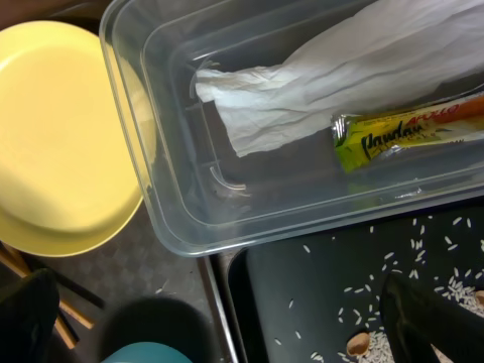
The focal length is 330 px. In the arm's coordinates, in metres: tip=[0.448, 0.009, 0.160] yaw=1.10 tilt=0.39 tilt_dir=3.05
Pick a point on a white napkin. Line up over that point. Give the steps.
White napkin: at (411, 44)
Where the gripper would land: (236, 241)
Error right in the picture: about 0.106 m
Error up in the picture: about 0.113 m
Picture right, in the arm's axes = (cos(yaw), sin(yaw)) = (cos(1.10), sin(1.10)) = (0.454, 0.891)
Picture up, in the arm's axes = (-sin(yaw), cos(yaw)) = (-0.891, 0.454)
Move = error right * picture right + error up * picture up = 0.106 * (0.454, 0.891) + 0.113 * (-0.891, 0.454) = (-0.053, 0.146) m
Goal = tip + move = (0.448, 0.009) + (-0.053, 0.146) = (0.395, 0.155) m
Length of the move = sqrt((-0.053)^2 + 0.146^2) = 0.155 m
Lined up to begin with (within 0.02 m)? 0.155 >= 0.02, so no
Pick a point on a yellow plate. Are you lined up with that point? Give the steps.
Yellow plate: at (41, 169)
Where the gripper would land: (236, 241)
Error right in the picture: about -0.177 m
Error up in the picture: about 0.030 m
Picture right, in the arm's axes = (cos(yaw), sin(yaw)) = (cos(1.10), sin(1.10)) = (0.454, 0.891)
Picture up, in the arm's axes = (-sin(yaw), cos(yaw)) = (-0.891, 0.454)
Move = error right * picture right + error up * picture up = -0.177 * (0.454, 0.891) + 0.030 * (-0.891, 0.454) = (-0.107, -0.144) m
Goal = tip + move = (0.448, 0.009) + (-0.107, -0.144) = (0.341, -0.135) m
Length of the move = sqrt((-0.107)^2 + (-0.144)^2) = 0.179 m
Lined up (within 0.02 m)? 0.179 >= 0.02, so no
